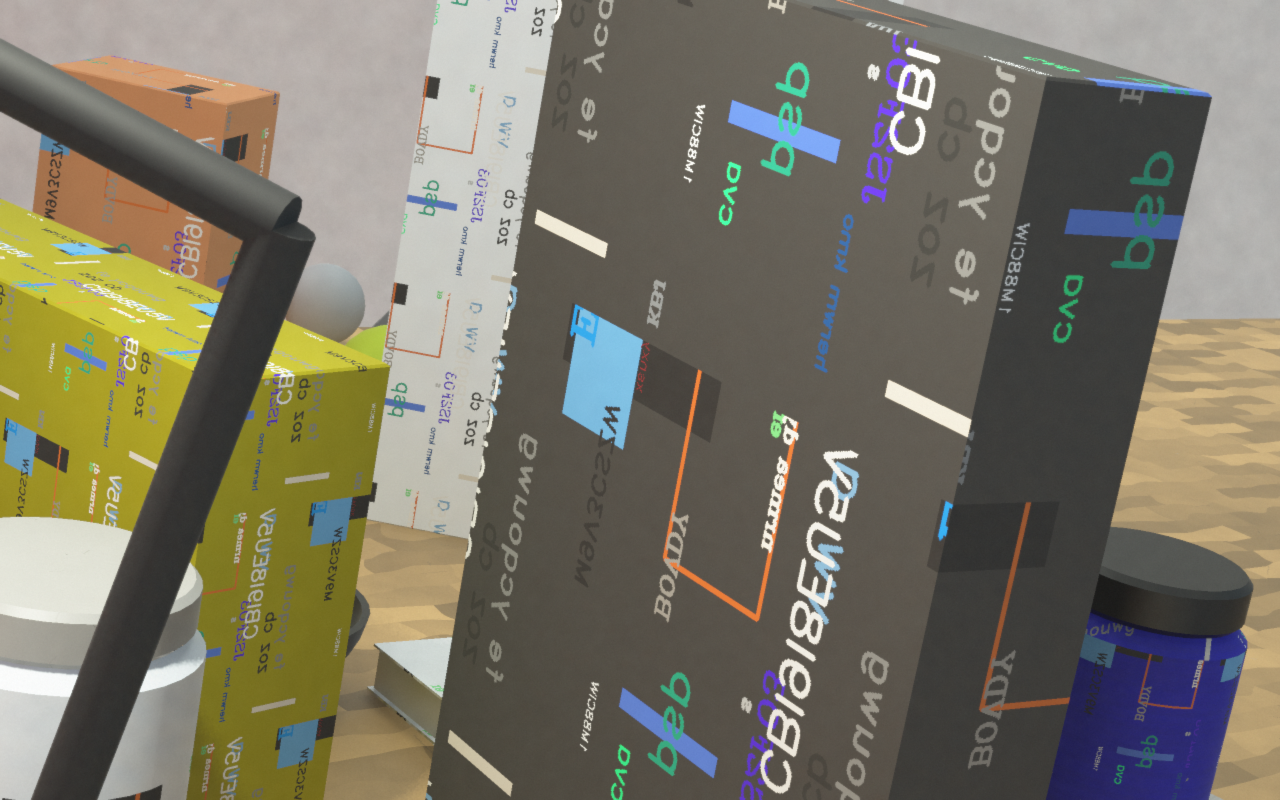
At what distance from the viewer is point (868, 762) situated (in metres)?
0.59

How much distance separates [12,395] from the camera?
75.1 centimetres

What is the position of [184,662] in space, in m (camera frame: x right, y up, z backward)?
(-0.118, -0.068, -0.630)

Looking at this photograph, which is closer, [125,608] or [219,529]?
[125,608]

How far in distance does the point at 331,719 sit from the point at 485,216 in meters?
0.35

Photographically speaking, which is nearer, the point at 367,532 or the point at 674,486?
the point at 674,486

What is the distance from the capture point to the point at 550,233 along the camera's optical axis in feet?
2.33

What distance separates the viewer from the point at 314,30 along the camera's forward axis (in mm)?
3816

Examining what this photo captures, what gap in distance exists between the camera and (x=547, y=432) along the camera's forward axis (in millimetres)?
713

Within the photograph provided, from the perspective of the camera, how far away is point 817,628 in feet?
2.00

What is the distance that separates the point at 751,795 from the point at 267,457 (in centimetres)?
17.8

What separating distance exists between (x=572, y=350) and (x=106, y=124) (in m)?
0.28

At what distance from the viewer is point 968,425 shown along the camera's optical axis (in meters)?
0.56

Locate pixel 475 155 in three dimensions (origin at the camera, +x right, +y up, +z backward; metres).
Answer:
(-0.071, 0.106, -1.059)

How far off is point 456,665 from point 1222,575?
0.23 m

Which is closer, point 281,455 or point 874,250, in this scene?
point 874,250

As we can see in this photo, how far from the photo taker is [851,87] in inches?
23.56
